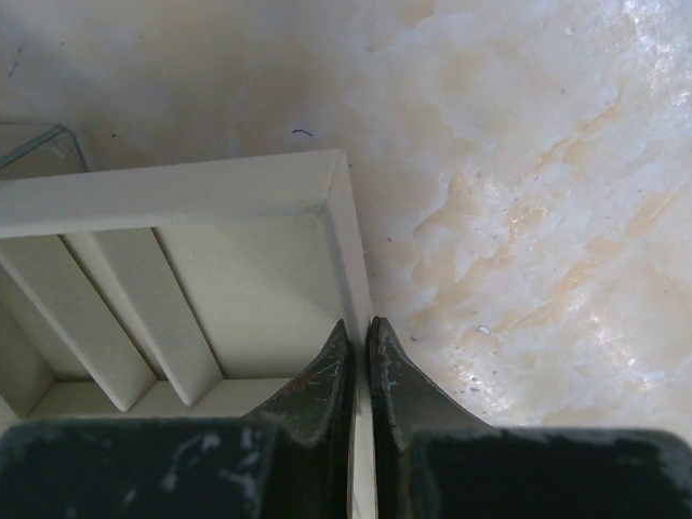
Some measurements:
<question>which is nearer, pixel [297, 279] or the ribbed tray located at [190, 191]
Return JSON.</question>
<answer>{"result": "ribbed tray located at [190, 191]"}</answer>
